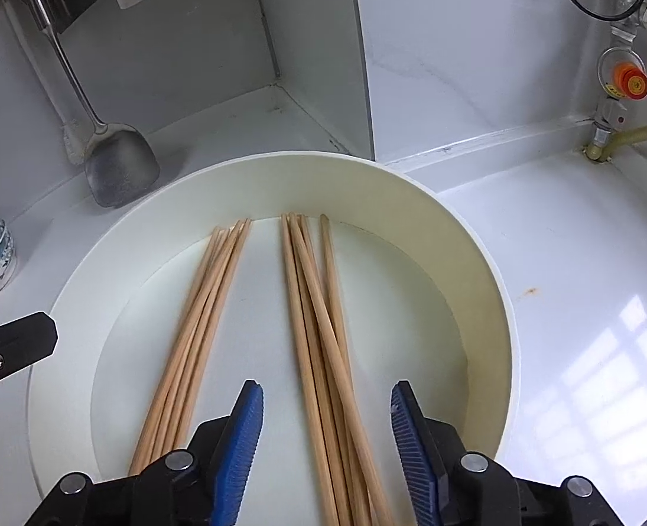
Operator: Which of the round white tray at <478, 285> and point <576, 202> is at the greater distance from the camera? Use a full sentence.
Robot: Of the pair the round white tray at <478, 285> and point <576, 202>, the one farther out is point <576, 202>.
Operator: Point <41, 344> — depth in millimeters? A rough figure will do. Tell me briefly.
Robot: In camera coordinates, point <41, 344> has a depth of 113 mm.
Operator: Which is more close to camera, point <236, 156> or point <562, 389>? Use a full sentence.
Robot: Looking at point <236, 156> and point <562, 389>, what sits nearer the lens is point <562, 389>.
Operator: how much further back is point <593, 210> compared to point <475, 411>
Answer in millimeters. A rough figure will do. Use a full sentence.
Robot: Measured from the camera, point <593, 210> sits behind point <475, 411> by 118 mm.
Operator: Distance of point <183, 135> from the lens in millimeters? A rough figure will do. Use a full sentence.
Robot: From where the picture was taken, point <183, 135> is about 455 mm away.
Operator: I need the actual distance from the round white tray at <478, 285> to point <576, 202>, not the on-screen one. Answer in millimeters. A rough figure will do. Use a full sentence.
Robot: The 3D distance between the round white tray at <478, 285> and point <576, 202> comes to 218 mm.
